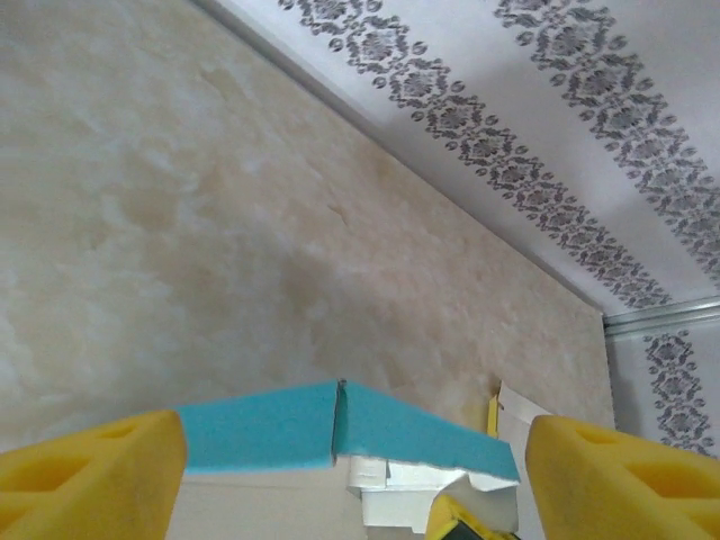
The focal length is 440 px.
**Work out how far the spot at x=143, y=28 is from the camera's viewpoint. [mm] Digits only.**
349

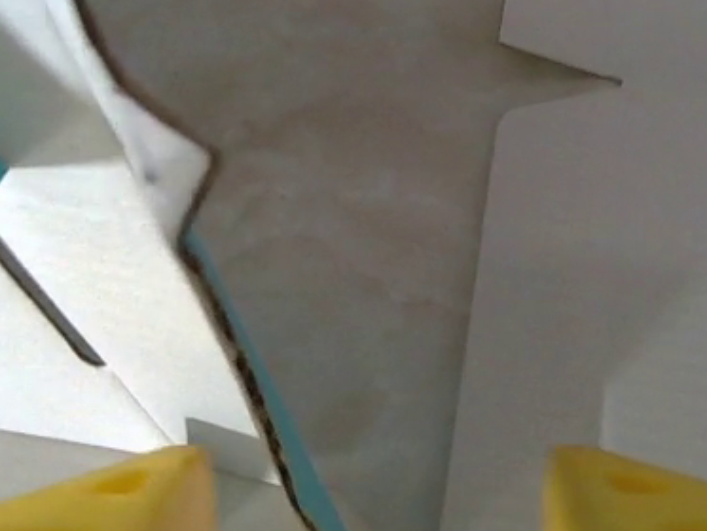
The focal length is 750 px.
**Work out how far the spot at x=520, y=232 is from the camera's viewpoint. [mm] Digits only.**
166

